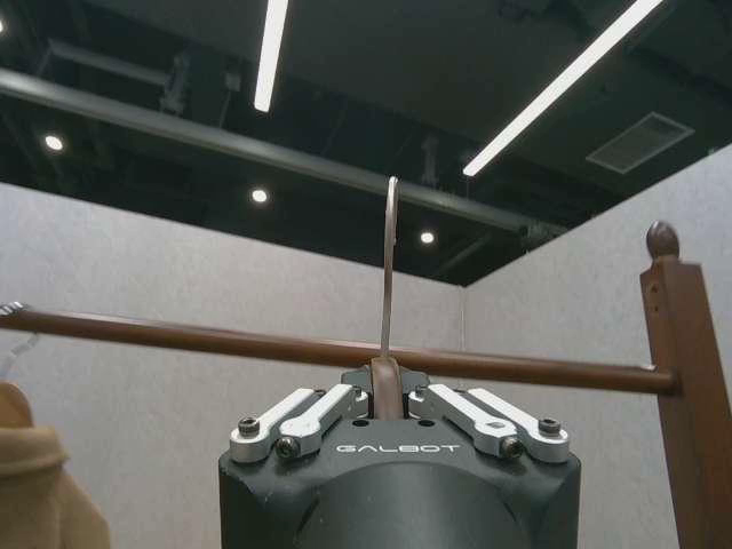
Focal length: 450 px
Check whether the distance from the camera to the spot at column 340, row 286 is below 5 m.

Yes

Give the depth of the spot at column 173, row 483 relative to the camera. Answer in meters. Roughly is fine.

1.8 m

Quick one: depth of the spot at column 381, row 156? Answer in meters. Roughly is fine.

4.7 m

Estimate the camera's range to the spot at column 446, row 141. Answer in meters. Roughly is fine.

4.3 m

